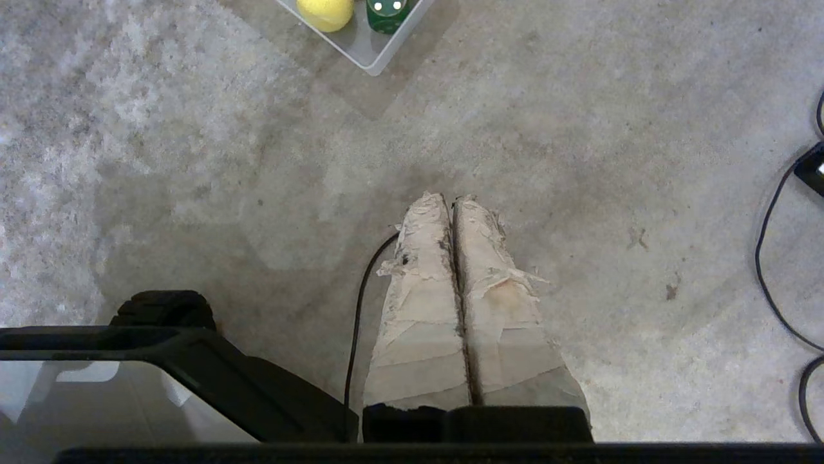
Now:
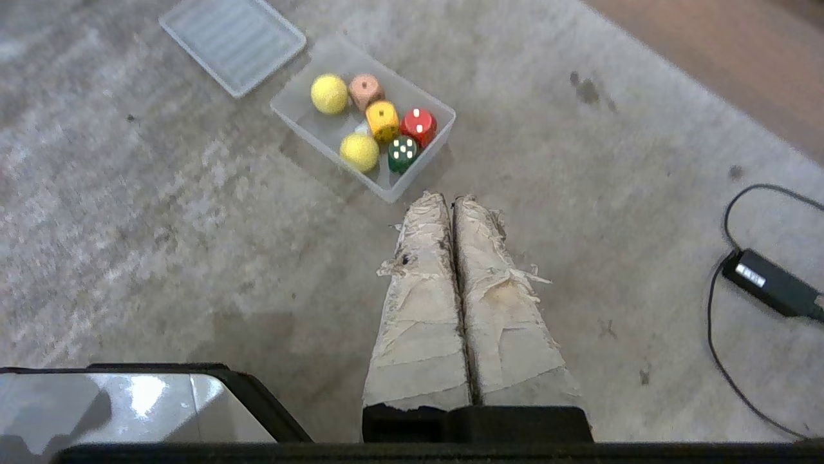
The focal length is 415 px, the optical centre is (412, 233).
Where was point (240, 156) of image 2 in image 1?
[159, 6]
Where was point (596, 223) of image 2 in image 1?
[646, 104]
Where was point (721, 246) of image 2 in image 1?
[804, 135]
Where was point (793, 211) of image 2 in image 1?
out of view
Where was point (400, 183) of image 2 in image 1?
[385, 51]
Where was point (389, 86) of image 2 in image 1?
out of view
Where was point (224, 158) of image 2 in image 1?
[137, 11]
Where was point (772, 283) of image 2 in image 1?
out of view
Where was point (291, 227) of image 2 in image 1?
[245, 112]
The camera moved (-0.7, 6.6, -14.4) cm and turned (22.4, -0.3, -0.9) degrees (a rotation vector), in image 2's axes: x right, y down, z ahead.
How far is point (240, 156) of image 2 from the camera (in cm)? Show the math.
Same point in image 1: (159, 6)
Lens distortion: small
Without the rotation = (159, 6) rotated by (-22.4, 0.3, 0.9) degrees = (194, 184)
Shift in x = 194 - 240 = -46 px
Pixels from centre = 194 - 412 = -218 px
Depth = (focal length * move right - pixels from centre * move ahead) / shift = (415 * (-0.7) - (-218) * (-14.4)) / (-46) = (-290.5 - 3139.2) / (-46) = -3429.7 / (-46) = 74.6 cm
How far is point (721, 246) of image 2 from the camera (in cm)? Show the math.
Same point in image 1: (804, 135)
Lens distortion: small
Without the rotation = (804, 135) rotated by (-22.4, 0.3, 0.9) degrees = (804, 306)
Shift in x = 804 - 721 = 83 px
Pixels from centre = 804 - 412 = 392 px
Depth = (focal length * move right - pixels from centre * move ahead) / shift = (415 * (-0.7) - 392 * (-14.4)) / 83 = (-290.5 - (-5644.8)) / 83 = 5354.3 / 83 = 64.5 cm
